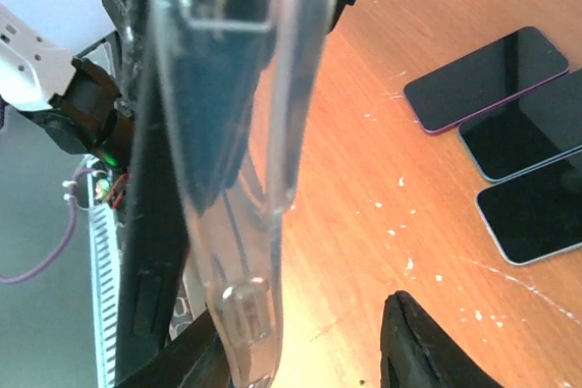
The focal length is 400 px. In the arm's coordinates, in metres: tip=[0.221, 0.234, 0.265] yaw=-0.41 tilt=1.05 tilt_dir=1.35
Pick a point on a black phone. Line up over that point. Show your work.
Black phone: pixel (580, 109)
Where the gripper would land: (426, 372)
Gap right in the image ~ 0.161 m
Gap up in the image ~ 0.200 m
Image right, in the arm's axes = (cos(yaw), sin(yaw)) = (cos(-0.41), sin(-0.41)) = (0.917, -0.399)
Image up, in the arm's axes = (-sin(yaw), cos(yaw)) = (0.399, 0.917)
Move = gap right * image right + gap up * image up = 0.161 * (0.917, -0.399) + 0.200 * (0.399, 0.917) = (0.227, 0.119) m
Goal = tip + move = (0.221, 0.234) + (0.227, 0.119) = (0.448, 0.353) m
Length of the move = sqrt(0.227**2 + 0.119**2) = 0.256 m
Already lined up (within 0.02 m)? 0.256 >= 0.02, so no
